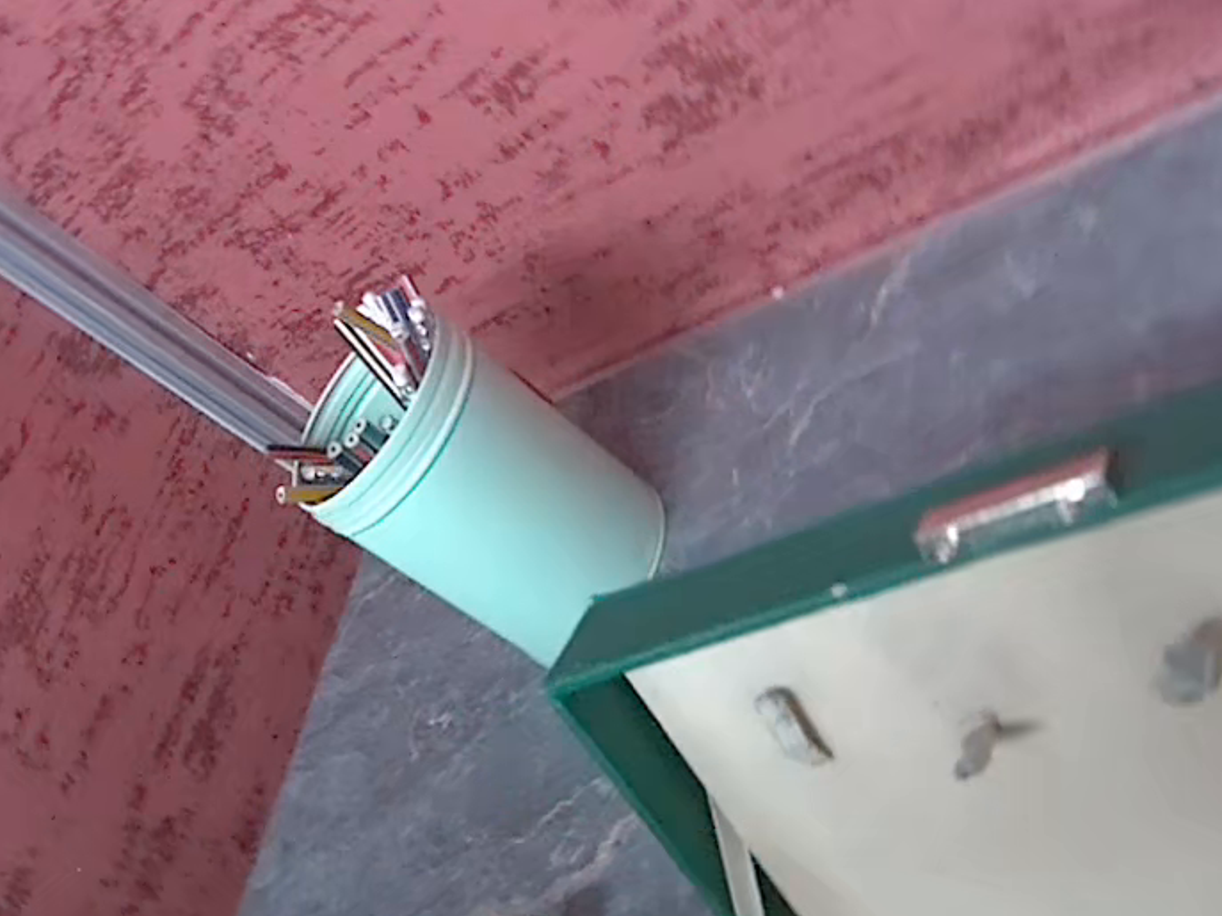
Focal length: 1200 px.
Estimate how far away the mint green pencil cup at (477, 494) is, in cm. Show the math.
Real size: about 10.1 cm
Edge pixels: (409, 579), (550, 405)
Size in the image = sqrt((550 - 409)^2 + (579 - 405)^2) = 224 px
Depth = focal length * real size / size in the image = 1200 * 10.1 / 224 = 54.1 cm
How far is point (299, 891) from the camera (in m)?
0.682
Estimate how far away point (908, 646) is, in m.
0.236
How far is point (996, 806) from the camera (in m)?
0.249
